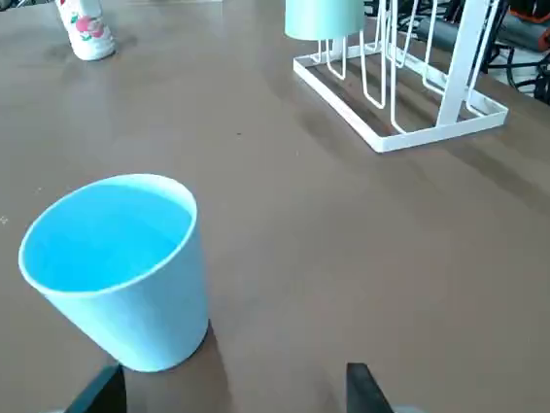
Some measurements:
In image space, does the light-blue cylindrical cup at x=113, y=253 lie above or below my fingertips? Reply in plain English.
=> In the image, the light-blue cylindrical cup at x=113, y=253 is above the fingertips.
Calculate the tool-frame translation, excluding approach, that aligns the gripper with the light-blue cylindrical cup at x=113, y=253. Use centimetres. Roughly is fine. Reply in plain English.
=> In the gripper's own frame, pointing the fingers straight at the light-blue cylindrical cup at x=113, y=253 calls for a shift of 7 centimetres to the left and 4 centimetres up.
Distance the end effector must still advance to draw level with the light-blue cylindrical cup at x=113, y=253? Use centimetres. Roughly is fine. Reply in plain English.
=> In the pointing direction, the distance still to close between the jaws and the light-blue cylindrical cup at x=113, y=253 is 5 centimetres.
